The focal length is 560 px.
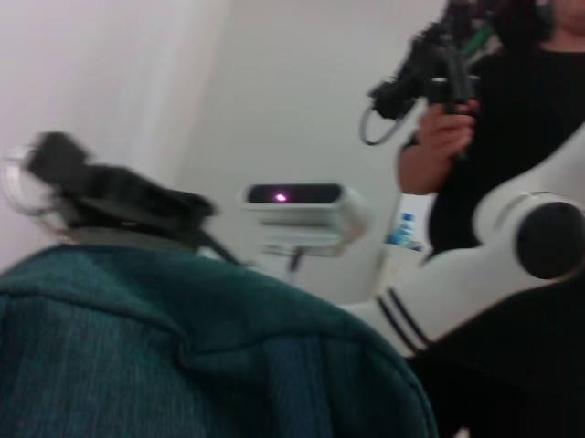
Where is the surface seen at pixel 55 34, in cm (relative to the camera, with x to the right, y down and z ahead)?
(-30.3, -24.6, 73.5)

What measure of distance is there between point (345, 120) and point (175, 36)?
0.62 meters

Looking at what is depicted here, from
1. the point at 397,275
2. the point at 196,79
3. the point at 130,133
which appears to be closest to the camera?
the point at 130,133

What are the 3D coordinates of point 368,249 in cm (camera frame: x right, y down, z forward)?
(24.2, 8.3, 164.8)

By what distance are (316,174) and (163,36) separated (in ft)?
2.14

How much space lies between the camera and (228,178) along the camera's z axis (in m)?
1.56

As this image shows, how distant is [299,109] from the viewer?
1597mm

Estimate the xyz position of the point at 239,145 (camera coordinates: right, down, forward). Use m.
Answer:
(-0.133, -0.215, 1.567)

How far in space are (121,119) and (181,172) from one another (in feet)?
1.64

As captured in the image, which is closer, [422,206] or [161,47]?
[161,47]

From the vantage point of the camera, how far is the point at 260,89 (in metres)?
1.57

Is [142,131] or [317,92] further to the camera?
[317,92]

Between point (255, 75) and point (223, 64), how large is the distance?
0.09 meters

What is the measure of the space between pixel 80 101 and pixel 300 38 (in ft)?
2.87

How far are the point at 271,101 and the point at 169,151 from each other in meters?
0.35

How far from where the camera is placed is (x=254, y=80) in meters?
1.57

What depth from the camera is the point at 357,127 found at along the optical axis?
163.3 centimetres

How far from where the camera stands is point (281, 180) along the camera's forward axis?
159.3cm

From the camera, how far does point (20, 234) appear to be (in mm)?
822

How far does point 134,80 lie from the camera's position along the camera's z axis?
1035 mm

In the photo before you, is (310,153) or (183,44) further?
(310,153)

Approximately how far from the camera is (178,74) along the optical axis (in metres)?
1.26

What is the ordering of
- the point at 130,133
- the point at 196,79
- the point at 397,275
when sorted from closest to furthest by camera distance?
the point at 130,133 < the point at 196,79 < the point at 397,275
